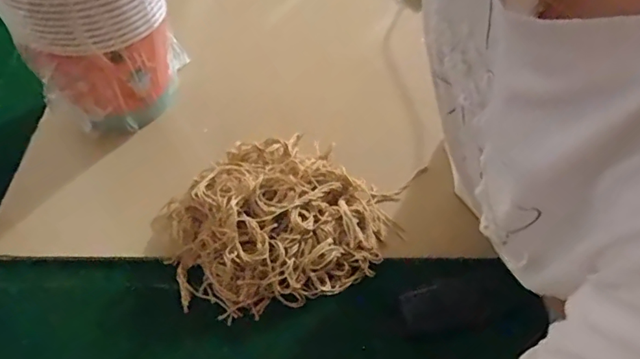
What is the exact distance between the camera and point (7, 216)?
1.848 feet

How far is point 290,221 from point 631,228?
36.8 centimetres

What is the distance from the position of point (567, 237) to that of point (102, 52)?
47.9 centimetres

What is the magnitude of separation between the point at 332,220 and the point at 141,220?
40.8 cm

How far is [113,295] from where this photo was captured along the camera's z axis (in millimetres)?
510

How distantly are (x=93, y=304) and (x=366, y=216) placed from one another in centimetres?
30.1

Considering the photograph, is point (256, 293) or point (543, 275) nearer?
point (543, 275)

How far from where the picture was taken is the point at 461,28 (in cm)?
32.9

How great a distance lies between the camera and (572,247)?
0.859 feet

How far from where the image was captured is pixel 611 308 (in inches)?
6.84

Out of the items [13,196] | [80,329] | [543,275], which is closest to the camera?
[543,275]

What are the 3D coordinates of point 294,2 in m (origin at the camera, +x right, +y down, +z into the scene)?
(-0.047, -0.325, 0.903)

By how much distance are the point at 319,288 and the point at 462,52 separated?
0.284 meters

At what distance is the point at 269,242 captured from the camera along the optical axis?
0.504 m

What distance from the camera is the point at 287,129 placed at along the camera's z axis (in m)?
0.848

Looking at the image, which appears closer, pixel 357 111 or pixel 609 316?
pixel 609 316

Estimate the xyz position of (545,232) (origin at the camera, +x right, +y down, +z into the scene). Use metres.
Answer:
(0.128, 0.030, 0.279)

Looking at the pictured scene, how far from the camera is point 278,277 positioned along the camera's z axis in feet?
1.620

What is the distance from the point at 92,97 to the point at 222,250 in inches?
10.40

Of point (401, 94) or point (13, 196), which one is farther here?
point (401, 94)

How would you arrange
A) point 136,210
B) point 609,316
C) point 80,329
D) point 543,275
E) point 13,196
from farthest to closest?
point 136,210 > point 13,196 > point 80,329 > point 543,275 > point 609,316

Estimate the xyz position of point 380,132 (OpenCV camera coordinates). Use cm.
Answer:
(9.6, -7.4, 77.6)

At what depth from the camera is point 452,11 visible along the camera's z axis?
33.1 centimetres
